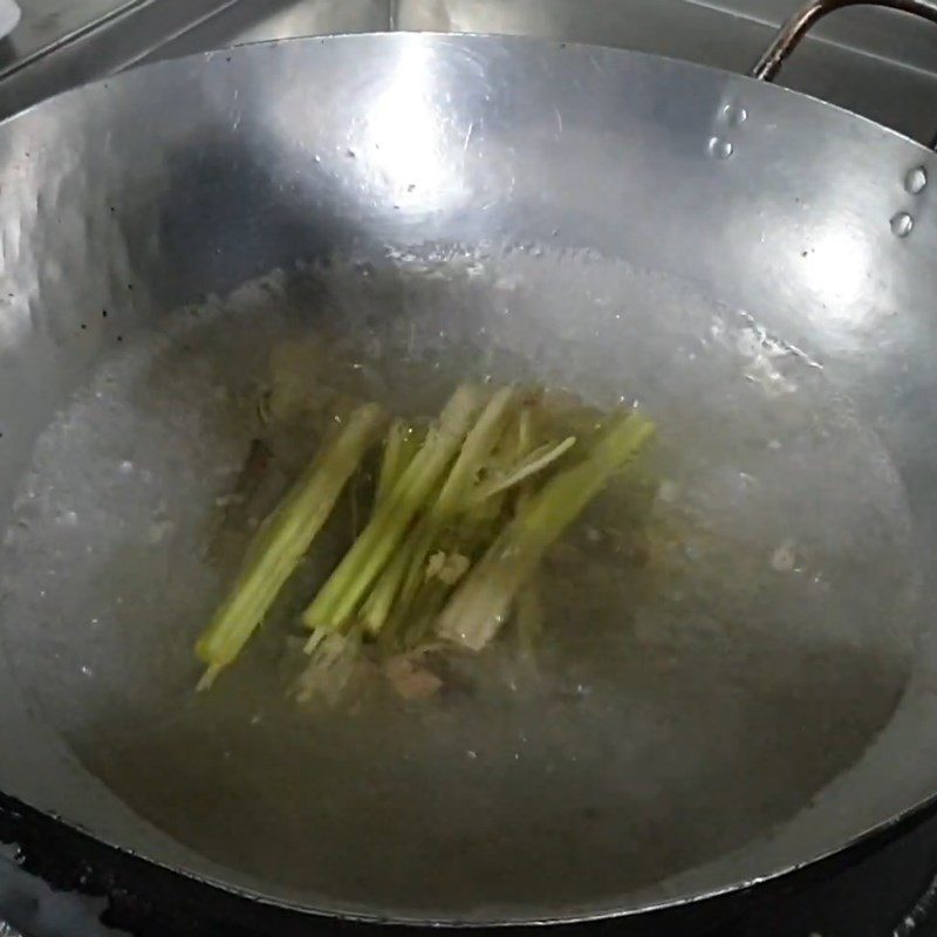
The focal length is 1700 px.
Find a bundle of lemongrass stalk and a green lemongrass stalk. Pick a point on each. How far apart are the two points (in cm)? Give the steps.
Bundle of lemongrass stalk: pixel (428, 526), depth ≈ 59.0 cm
Green lemongrass stalk: pixel (285, 540), depth ≈ 57.2 cm
Offset in the image plane ≈ 4.8 cm
Depth offset = 59.0 − 57.2 = 1.8 cm
Straight-line distance = √(offset in the image plane² + depth offset²) = √(4.8² + 1.8²) = 5.1 cm
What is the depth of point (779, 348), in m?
0.664
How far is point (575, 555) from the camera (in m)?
0.590
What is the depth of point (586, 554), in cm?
59.1
